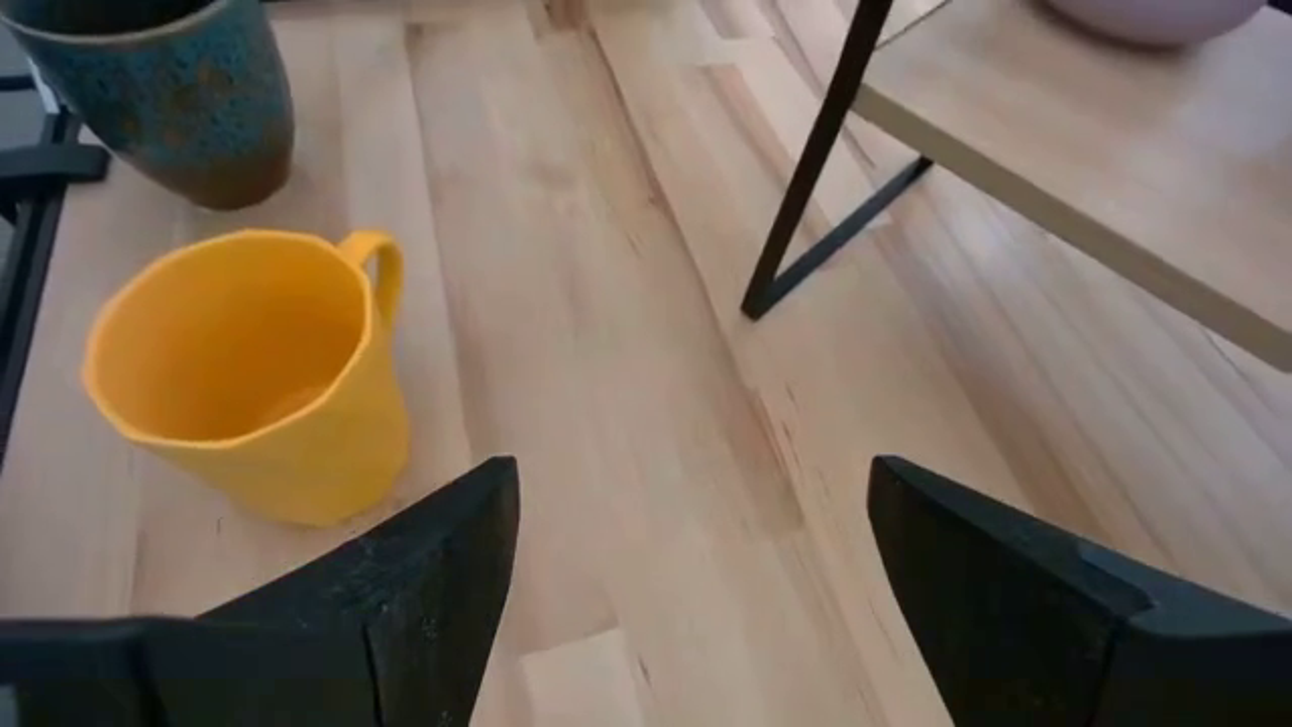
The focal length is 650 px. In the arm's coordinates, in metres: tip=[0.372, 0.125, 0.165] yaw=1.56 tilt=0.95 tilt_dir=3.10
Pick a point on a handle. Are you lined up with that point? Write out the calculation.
Handle: at (366, 241)
Where the gripper would land if lowered vertically: (644, 665)
Gap right in the picture ≈ -0.118 m
Gap up in the picture ≈ 0.143 m
Picture right, in the arm's axes = (cos(yaw), sin(yaw)) = (cos(1.56), sin(1.56)) = (0.011, 1.000)
Picture up, in the arm's axes = (-sin(yaw), cos(yaw)) = (-1.000, 0.011)
Move = gap right * picture right + gap up * picture up = -0.118 * (0.011, 1.000) + 0.143 * (-1.000, 0.011) = (-0.144, -0.116) m
Goal = tip + move = (0.372, 0.125) + (-0.144, -0.116) = (0.228, 0.009) m
Length of the move = sqrt((-0.144)^2 + (-0.116)^2) = 0.185 m
Lined up (within 0.02 m)? 0.185 >= 0.02, so no
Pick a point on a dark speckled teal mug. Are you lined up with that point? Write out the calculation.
Dark speckled teal mug: at (164, 67)
Where the gripper would land if lowered vertically: (644, 665)
Gap right in the picture ≈ -0.217 m
Gap up in the picture ≈ 0.221 m
Picture right, in the arm's axes = (cos(yaw), sin(yaw)) = (cos(1.56), sin(1.56)) = (0.011, 1.000)
Picture up, in the arm's axes = (-sin(yaw), cos(yaw)) = (-1.000, 0.011)
Move = gap right * picture right + gap up * picture up = -0.217 * (0.011, 1.000) + 0.221 * (-1.000, 0.011) = (-0.223, -0.215) m
Goal = tip + move = (0.372, 0.125) + (-0.223, -0.215) = (0.149, -0.090) m
Length of the move = sqrt((-0.223)^2 + (-0.215)^2) = 0.310 m
Lined up (within 0.02 m)? 0.310 >= 0.02, so no
